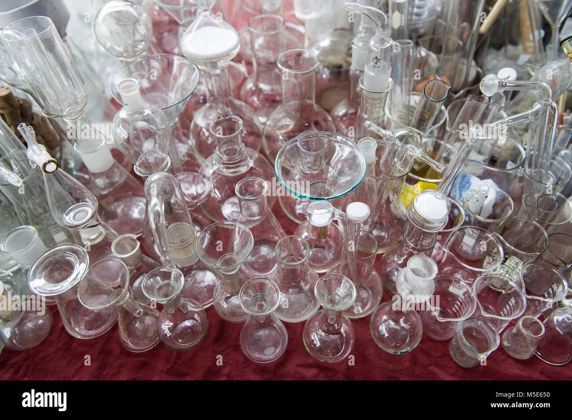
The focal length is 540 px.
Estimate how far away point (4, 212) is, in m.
0.638
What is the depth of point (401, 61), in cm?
71.4
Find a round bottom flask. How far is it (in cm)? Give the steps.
Position in the image: (401, 311)
Edges: (385, 351), (427, 257)
Apparent span = √((427 - 385)² + (351 - 257)²) = 103 px
Real span ≈ 11.0 cm
Distance from the camera = focal length · real span / apparent span = 540 · 11.0 / 103 = 57.7 cm
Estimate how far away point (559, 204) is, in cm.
60.8
